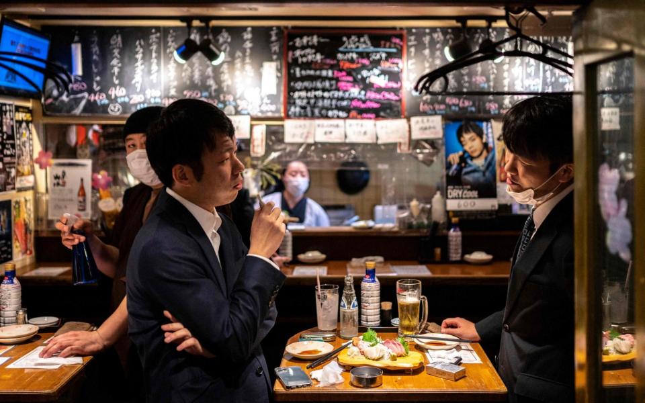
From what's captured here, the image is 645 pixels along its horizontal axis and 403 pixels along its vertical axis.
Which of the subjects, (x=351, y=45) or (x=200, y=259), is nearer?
(x=200, y=259)

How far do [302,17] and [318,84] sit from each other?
0.63 metres

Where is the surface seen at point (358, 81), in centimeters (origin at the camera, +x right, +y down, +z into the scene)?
(34, -114, 562)

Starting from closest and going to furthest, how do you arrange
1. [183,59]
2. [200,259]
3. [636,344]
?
[636,344], [200,259], [183,59]

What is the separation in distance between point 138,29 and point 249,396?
14.5ft

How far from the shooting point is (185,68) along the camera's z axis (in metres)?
5.58

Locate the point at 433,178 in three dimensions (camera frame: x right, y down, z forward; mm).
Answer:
(1073, -219, 5730)

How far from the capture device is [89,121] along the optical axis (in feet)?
18.3

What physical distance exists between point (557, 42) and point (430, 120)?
4.68 feet

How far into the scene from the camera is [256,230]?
2064mm

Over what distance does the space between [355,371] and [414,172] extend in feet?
11.9

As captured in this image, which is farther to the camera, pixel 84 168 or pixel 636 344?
pixel 84 168

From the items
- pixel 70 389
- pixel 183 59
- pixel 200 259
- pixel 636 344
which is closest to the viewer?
pixel 636 344

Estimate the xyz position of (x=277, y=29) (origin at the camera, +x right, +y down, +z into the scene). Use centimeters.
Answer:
(-42, -162, 558)

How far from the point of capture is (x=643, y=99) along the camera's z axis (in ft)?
4.36

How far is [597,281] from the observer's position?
1577 mm

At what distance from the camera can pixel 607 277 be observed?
1576 millimetres

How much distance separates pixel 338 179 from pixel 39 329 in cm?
522

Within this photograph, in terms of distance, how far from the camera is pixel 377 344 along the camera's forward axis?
259 centimetres

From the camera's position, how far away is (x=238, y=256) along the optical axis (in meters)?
2.29

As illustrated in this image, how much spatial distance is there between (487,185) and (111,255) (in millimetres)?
3594

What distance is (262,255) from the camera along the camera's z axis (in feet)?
6.59

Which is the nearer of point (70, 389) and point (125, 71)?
point (70, 389)
